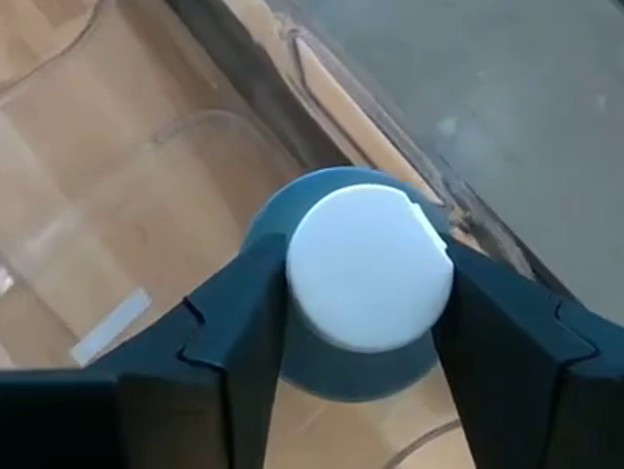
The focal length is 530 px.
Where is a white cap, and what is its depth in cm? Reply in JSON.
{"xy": [368, 262], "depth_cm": 8.9}
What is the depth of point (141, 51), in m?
0.250
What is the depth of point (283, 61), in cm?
24.4
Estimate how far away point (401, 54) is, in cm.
110.1
